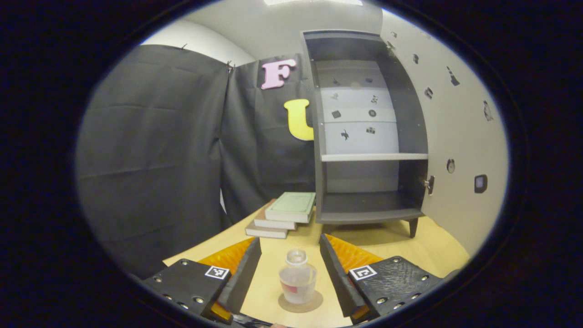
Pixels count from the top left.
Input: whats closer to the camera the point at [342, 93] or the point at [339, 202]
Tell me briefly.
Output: The point at [339, 202] sits closer.
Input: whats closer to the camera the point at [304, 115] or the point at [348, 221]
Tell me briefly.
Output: The point at [348, 221] sits closer.
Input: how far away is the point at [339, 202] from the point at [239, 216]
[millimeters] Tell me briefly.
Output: Around 893 mm.
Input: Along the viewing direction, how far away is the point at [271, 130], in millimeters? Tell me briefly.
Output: Approximately 970 mm.
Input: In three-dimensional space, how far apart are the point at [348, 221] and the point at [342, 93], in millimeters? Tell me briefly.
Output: Roughly 683 mm.
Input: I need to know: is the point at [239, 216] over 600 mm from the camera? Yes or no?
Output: yes
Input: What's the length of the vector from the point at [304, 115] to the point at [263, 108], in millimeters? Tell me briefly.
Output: About 317 mm apart.
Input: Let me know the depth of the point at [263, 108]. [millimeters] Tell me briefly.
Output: Somewhere near 984 mm.
